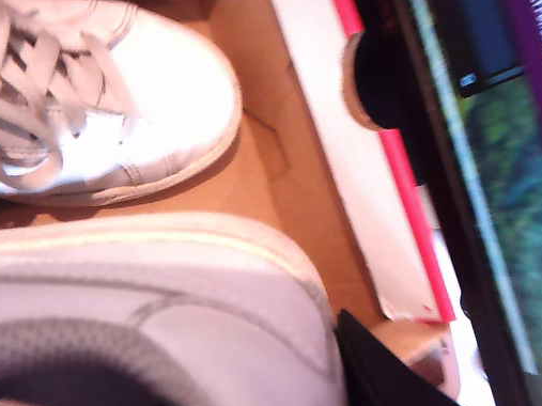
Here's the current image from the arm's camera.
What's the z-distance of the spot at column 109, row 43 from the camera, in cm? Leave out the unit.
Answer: 20.2
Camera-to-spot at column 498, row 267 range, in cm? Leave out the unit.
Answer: 21.1
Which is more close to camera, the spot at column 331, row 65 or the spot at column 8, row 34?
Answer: spot at column 8, row 34
